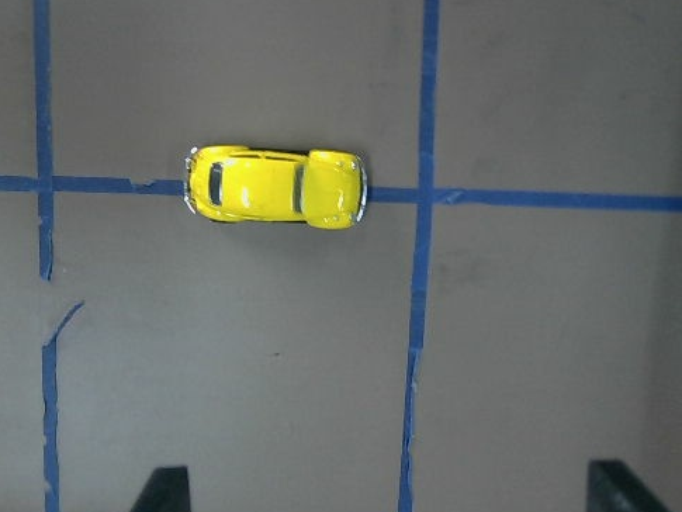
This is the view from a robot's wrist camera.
what move, relative to the hand itself, reaches the yellow beetle car
Use a full sentence. The gripper-frame move from the fingertips to the yellow beetle car is 1.0 inches left, 2.7 inches up and 9.6 inches forward.
